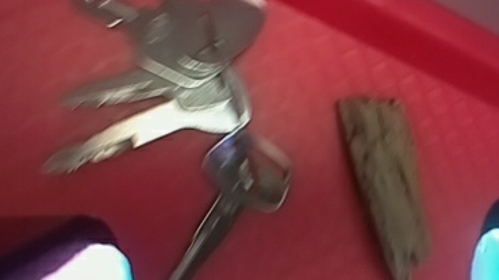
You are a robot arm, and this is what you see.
[request] Suppose you tipped the photo onto its side so its top edge faced right. Which of the keys at pixel <173, 77> or the fob at pixel <387, 192> would sit nearer the right edge? Answer in JSON.
[reply] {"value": "the keys"}
[request] If this photo were flipped upside down, would the keys at pixel <173, 77> appear above the fob at pixel <387, 192>? Answer in JSON.
[reply] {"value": "no"}
[request] If the fob at pixel <387, 192> were knocked directly away from the keys at pixel <173, 77>, would it slide toward the right or left edge of the picture? Answer in JSON.
[reply] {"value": "right"}
